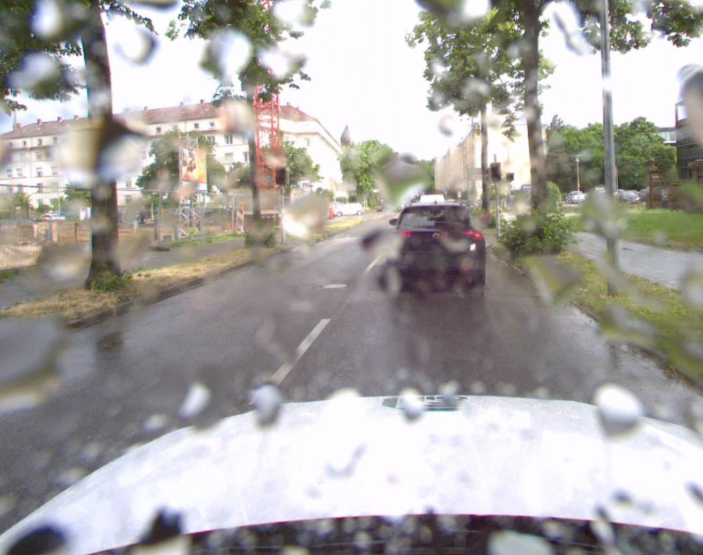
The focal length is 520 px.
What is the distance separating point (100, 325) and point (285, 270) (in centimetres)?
480

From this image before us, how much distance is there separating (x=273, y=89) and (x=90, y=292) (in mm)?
9564

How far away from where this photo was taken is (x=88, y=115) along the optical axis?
930cm

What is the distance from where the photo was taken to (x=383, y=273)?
29.0 ft

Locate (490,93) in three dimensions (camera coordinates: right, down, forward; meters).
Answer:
(6.50, -8.44, 22.69)

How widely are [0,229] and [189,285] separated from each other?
58577 millimetres

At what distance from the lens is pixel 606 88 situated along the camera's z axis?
7.10 m

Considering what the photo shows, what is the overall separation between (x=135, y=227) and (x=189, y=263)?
166ft

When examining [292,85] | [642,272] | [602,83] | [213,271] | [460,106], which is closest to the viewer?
[602,83]

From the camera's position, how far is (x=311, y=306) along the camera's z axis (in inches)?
318

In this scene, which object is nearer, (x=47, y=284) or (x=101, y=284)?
(x=101, y=284)

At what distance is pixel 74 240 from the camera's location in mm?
64777

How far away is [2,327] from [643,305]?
8.18 meters

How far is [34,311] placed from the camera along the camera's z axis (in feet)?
27.0

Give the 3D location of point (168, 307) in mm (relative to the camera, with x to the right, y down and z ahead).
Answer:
(-2928, 418, 9197)

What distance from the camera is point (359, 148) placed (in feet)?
254

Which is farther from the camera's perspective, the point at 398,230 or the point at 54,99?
the point at 54,99

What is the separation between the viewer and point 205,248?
18792 millimetres

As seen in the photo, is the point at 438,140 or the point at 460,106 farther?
the point at 438,140

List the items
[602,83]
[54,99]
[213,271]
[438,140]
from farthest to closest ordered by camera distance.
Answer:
[438,140] > [213,271] > [54,99] > [602,83]

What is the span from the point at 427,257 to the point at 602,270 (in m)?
3.53

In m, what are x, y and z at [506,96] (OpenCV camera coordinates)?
(7.54, -8.63, 23.49)

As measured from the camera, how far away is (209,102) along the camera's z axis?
57.1ft
